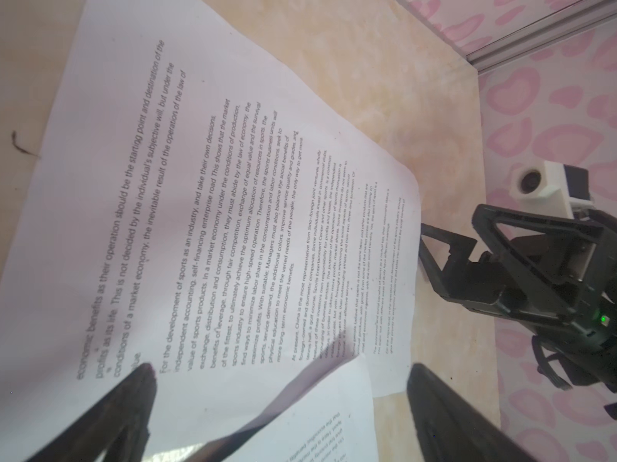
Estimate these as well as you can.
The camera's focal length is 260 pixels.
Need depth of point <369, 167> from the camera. Depth: 24.3 centimetres.
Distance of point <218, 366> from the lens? Point <218, 366> sits about 13.5 centimetres away.
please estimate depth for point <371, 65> About 25.0 centimetres from the camera.
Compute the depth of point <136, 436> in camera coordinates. 7.7 centimetres from the camera.
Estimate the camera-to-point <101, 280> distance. About 9.9 centimetres.
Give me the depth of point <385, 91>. The camera is 26.8 centimetres from point <385, 91>.
